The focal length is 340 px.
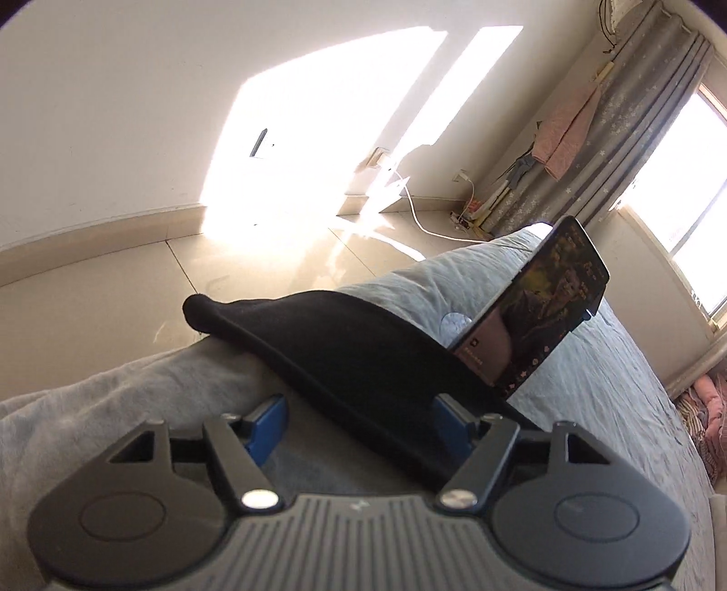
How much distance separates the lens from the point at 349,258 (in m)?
1.188

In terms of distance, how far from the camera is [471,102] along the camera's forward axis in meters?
1.270

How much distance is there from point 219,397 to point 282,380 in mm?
35

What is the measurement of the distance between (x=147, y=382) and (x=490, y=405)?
22.7 centimetres

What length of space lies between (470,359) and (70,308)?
29.31 inches

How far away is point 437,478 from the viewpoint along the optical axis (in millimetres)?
168

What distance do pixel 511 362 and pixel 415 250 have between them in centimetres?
130.9

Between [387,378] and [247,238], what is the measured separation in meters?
0.886

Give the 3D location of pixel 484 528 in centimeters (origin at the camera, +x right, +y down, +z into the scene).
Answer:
(2.3, 3.8, 5.1)

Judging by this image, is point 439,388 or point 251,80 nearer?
point 439,388

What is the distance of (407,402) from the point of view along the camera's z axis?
198 millimetres

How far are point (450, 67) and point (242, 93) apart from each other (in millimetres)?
816

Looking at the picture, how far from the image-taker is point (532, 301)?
23.9 cm

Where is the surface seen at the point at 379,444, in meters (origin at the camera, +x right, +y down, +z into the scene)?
(0.011, 0.065, 0.169)

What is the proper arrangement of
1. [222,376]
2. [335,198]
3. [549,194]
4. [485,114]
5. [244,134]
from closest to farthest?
[222,376]
[244,134]
[335,198]
[485,114]
[549,194]

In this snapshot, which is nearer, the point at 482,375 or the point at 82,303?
the point at 482,375

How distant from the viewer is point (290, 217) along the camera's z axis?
1139mm

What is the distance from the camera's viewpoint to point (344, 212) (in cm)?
137.3

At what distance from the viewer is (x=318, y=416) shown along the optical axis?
165 millimetres

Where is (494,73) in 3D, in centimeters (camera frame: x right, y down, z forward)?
(61.7, -112.3, 116.0)

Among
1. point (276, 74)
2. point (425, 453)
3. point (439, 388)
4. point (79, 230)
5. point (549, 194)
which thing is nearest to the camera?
point (425, 453)

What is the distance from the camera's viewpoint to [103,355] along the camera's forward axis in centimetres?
51.9

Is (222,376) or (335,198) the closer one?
(222,376)
